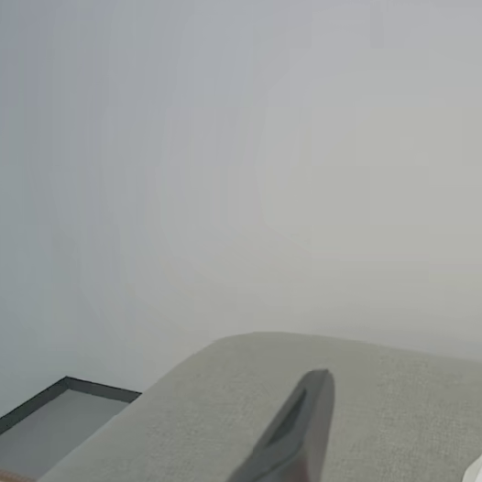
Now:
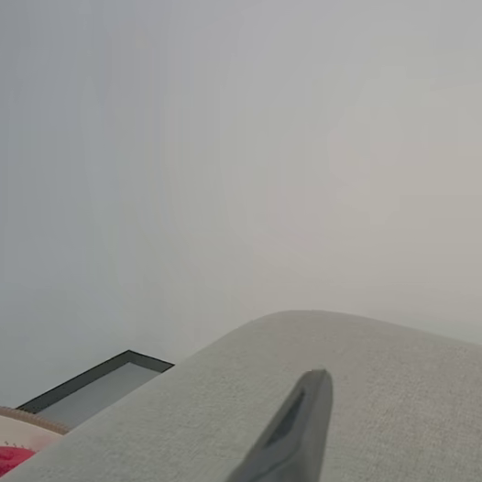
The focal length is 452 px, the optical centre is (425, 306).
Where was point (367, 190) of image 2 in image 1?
[313, 201]
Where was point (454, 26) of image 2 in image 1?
[393, 34]
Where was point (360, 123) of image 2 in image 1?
[301, 133]
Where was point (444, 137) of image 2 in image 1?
[389, 146]
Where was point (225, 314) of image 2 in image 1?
[170, 334]
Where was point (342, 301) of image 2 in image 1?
[294, 314]
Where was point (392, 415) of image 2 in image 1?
[361, 446]
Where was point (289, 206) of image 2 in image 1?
[231, 220]
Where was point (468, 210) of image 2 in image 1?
[417, 217]
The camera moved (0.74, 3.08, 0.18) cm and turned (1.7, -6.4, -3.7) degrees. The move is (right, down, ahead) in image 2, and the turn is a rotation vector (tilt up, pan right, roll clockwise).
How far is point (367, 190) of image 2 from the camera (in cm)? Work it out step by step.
Same point in image 1: (313, 201)
Lens distortion: small
With the camera's turn undone = (313, 201) rotated by (-1.7, 6.4, 3.7) degrees = (372, 212)
Disparity in y = 212 − 190 = 22 px
Pixels from centre = 212 − 306 = -94 px
Depth = (focal length × move down − pixels from centre × move ahead) / disparity = (452 × 3.08 − (-94) × 0.18) / 22 = (1392.16 − (-16.92)) / 22 = 1409.08 / 22 = 64.0 cm
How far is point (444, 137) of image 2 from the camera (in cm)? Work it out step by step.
Same point in image 1: (389, 146)
Lens distortion: small
With the camera's turn undone = (389, 146) rotated by (-1.7, 6.4, 3.7) degrees = (449, 161)
Disparity in y = 161 − 137 = 24 px
Pixels from centre = 161 − 306 = -145 px
Depth = (focal length × move down − pixels from centre × move ahead) / disparity = (452 × 3.08 − (-145) × 0.18) / 24 = (1392.16 − (-26.1)) / 24 = 1418.26 / 24 = 59.1 cm
